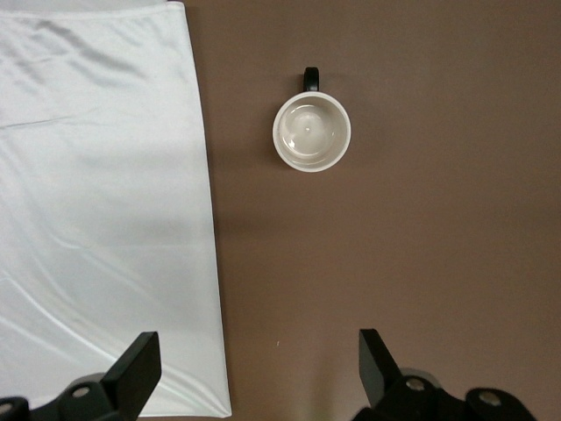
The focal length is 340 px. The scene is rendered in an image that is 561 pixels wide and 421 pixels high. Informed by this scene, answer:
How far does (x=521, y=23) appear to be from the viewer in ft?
1.478

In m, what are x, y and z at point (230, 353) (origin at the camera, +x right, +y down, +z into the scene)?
(-0.090, 0.248, 0.593)

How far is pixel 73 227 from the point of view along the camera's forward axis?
0.532m

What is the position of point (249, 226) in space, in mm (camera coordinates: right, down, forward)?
(-52, 23, 530)

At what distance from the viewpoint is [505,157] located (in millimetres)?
497

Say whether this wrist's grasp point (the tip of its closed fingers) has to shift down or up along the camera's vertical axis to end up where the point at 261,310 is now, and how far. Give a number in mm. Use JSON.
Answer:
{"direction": "down", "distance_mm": 107}

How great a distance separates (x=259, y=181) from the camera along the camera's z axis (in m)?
0.512

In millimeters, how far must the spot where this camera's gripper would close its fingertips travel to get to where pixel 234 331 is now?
448

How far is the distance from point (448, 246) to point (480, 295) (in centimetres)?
10.9

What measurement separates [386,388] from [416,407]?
0.019m

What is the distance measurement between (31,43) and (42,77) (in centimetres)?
4.4

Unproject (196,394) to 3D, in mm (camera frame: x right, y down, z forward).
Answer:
(-156, 332, 612)

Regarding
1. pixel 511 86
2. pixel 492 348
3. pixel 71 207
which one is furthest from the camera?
pixel 492 348

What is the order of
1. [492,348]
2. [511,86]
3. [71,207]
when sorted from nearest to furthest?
[511,86], [71,207], [492,348]

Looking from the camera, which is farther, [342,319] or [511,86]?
[342,319]

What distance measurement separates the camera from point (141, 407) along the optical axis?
0.421 ft

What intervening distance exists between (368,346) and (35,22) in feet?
1.896

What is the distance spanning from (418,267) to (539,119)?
27.5 cm

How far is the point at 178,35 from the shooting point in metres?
0.455

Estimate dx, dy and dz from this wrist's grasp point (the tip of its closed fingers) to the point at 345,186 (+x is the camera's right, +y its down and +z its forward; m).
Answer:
(0.106, -0.098, 0.348)

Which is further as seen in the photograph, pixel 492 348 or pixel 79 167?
pixel 492 348

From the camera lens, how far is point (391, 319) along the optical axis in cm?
57.1

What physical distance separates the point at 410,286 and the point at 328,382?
0.232m

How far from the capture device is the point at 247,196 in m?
0.518

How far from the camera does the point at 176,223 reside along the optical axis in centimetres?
52.9

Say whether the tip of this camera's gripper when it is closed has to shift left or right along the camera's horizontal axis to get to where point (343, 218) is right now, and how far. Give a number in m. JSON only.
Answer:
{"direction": "right", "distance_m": 0.104}

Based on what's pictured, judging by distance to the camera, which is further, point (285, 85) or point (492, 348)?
point (492, 348)
